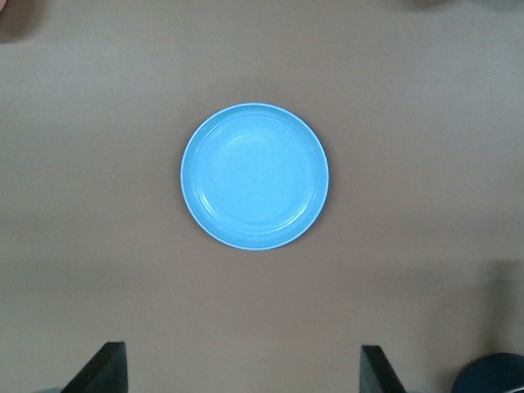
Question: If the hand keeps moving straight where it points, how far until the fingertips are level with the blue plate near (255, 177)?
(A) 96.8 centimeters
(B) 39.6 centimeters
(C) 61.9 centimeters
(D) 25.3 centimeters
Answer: B

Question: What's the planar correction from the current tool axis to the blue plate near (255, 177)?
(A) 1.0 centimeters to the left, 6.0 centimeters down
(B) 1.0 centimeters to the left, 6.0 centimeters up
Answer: B

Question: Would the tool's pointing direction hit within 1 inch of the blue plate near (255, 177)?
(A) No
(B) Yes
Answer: A

